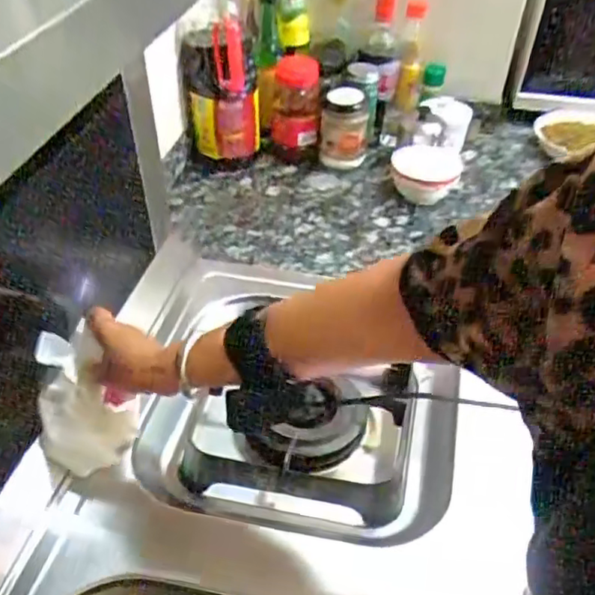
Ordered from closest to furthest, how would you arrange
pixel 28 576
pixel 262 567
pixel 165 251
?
pixel 28 576 < pixel 262 567 < pixel 165 251

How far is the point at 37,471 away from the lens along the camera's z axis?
596 mm

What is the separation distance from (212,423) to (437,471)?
0.960 feet

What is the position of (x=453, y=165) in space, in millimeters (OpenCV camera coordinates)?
(305, -244, 1225)

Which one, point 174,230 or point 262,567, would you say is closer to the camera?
point 262,567

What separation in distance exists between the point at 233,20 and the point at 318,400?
75.8 centimetres

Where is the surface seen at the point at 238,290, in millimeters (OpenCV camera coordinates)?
(-86, -3, 881)

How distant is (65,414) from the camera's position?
58.9cm

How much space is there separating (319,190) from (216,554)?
2.319 feet

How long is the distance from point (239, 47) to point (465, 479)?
2.680 feet

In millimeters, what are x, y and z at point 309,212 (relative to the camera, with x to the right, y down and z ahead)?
(21, -136, 1071)

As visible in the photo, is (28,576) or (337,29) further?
(337,29)

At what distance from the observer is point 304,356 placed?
49.2 centimetres

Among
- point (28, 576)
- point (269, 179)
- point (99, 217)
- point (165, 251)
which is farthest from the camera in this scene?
point (269, 179)

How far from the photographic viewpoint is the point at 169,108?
1103mm

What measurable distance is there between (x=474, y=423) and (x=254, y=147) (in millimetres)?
801

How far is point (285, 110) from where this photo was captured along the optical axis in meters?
1.160

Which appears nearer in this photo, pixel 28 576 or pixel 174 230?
pixel 28 576

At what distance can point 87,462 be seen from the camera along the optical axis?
610 millimetres

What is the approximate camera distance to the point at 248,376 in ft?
1.641

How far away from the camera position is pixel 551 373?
28.9 cm

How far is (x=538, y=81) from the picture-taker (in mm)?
1365

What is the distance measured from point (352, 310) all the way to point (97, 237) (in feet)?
1.568
